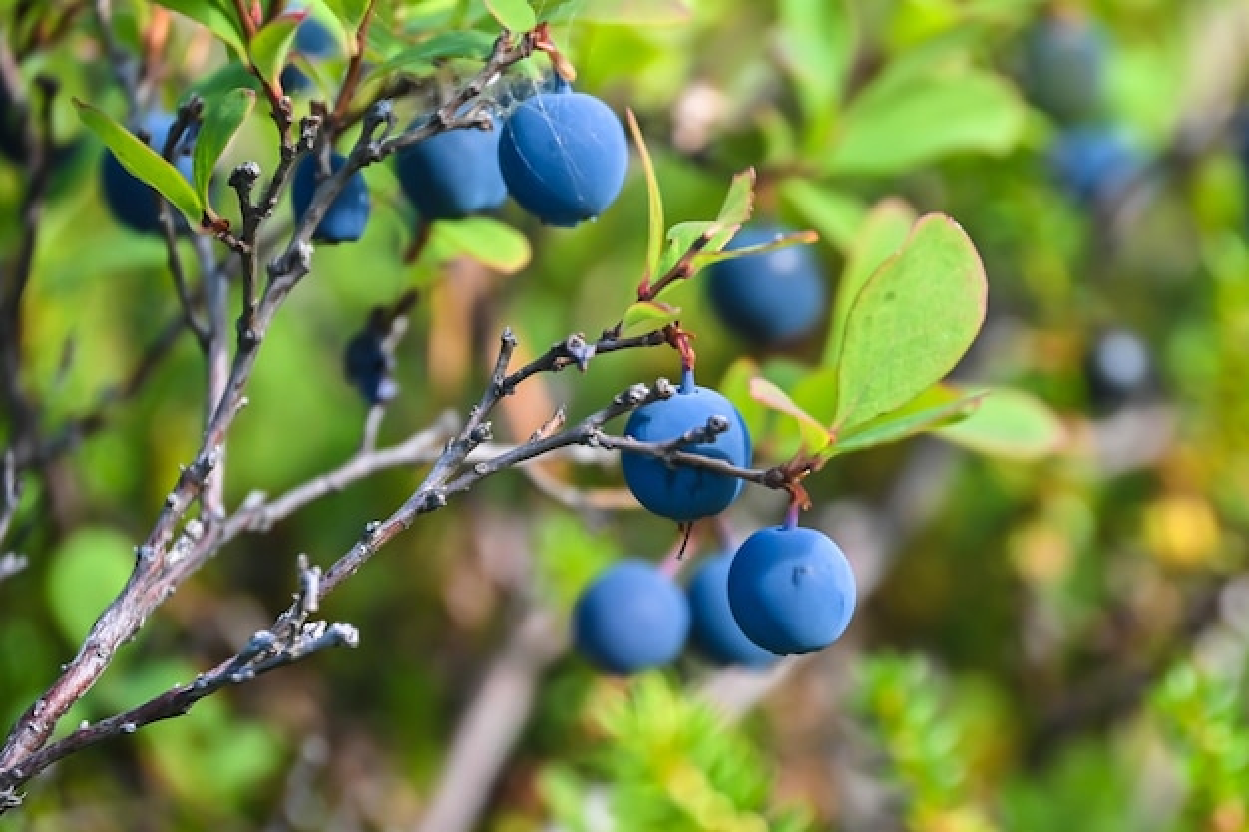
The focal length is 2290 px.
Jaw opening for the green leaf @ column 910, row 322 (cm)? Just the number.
0.8
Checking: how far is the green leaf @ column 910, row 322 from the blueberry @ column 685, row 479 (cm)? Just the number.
1.9
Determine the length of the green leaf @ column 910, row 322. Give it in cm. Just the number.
1.6
